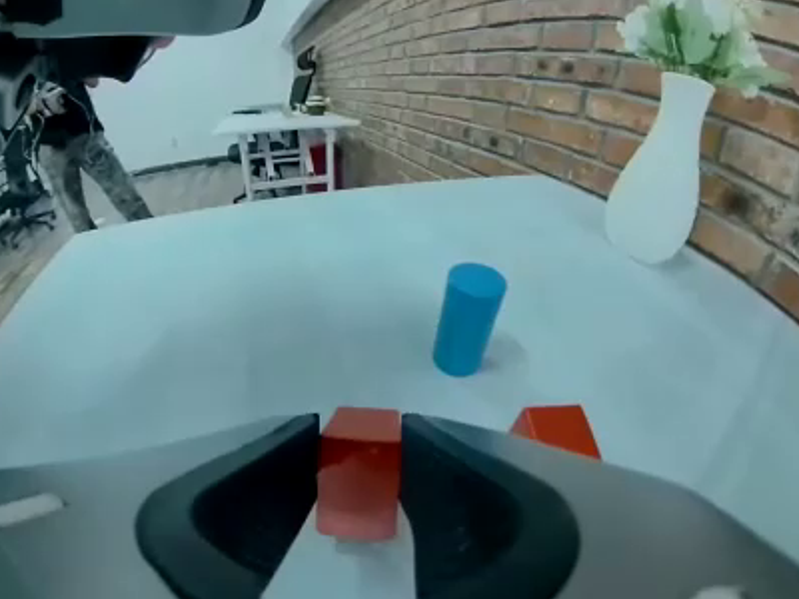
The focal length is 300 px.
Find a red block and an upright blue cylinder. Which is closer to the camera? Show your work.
Red block: at (358, 480), depth ≈ 10.1 cm
Upright blue cylinder: at (466, 318), depth ≈ 14.7 cm
Depths: 10.1 < 14.7
Answer: red block
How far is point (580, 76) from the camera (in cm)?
40.8
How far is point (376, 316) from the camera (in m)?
0.210
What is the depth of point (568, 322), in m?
0.202
